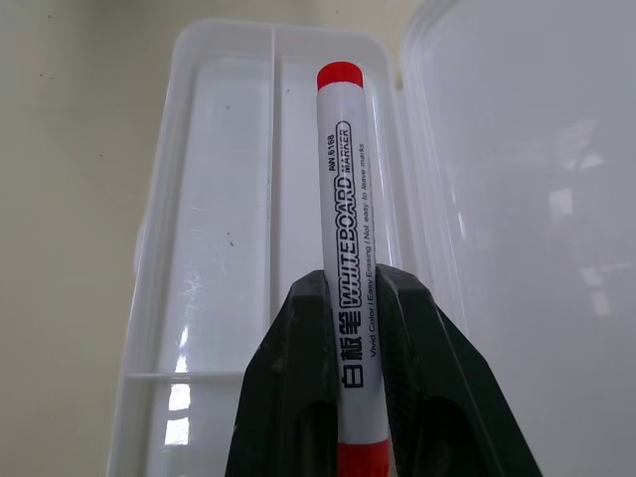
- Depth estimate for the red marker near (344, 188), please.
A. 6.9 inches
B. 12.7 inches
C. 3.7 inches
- C
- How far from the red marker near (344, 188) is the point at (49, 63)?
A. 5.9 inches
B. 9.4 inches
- A
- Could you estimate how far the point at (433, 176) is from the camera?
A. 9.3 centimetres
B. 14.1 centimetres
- B
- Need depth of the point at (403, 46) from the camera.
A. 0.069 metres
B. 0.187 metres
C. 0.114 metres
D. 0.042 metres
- B
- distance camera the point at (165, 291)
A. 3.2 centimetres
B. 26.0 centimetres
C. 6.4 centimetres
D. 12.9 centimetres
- D
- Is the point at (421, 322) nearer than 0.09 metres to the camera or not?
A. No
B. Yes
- B
